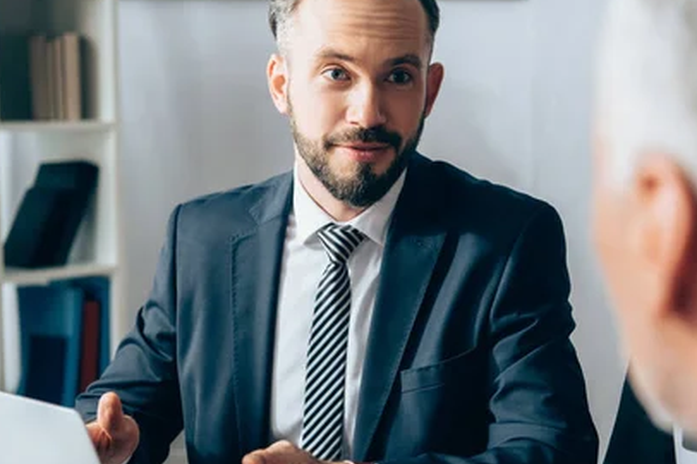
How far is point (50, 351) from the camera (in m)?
3.281
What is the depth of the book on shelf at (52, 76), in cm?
318.0
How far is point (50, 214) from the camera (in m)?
3.228
